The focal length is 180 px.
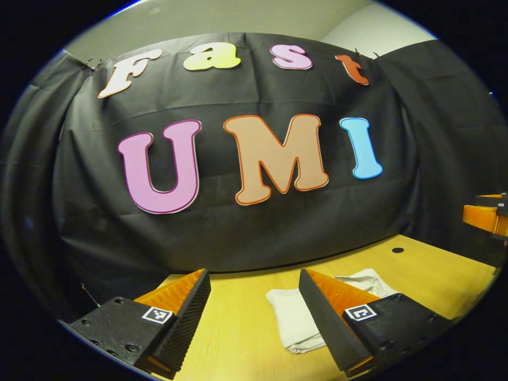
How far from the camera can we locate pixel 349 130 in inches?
21.07

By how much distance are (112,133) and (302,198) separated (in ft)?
2.308

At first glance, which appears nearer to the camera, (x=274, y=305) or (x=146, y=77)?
(x=274, y=305)

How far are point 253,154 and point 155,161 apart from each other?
0.974ft

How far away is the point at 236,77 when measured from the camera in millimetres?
509

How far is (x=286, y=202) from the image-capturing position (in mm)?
530

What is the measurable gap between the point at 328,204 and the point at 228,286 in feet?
1.514

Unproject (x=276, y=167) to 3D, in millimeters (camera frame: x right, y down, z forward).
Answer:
(64, -76, 508)

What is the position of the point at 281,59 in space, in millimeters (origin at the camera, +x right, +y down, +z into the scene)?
(110, -608, 530)

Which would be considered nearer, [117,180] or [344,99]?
[117,180]

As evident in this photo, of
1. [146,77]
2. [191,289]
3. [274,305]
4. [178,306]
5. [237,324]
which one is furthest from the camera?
[146,77]

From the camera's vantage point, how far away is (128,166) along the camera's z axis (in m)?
0.459

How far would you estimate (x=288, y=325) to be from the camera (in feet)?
0.925

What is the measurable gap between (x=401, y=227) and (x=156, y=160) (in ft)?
3.352

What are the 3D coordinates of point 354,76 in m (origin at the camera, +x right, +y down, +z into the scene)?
(0.449, -0.582, 0.541)

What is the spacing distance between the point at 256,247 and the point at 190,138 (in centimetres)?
43.7

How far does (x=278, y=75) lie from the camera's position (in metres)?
0.523

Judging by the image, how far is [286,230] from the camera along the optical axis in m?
0.548

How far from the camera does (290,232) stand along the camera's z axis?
55.0 cm

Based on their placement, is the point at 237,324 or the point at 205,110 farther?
the point at 205,110

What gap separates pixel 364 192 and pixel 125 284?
3.364 ft

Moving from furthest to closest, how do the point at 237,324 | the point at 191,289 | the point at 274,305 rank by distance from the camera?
the point at 274,305 > the point at 237,324 > the point at 191,289

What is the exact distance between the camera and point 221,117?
497mm
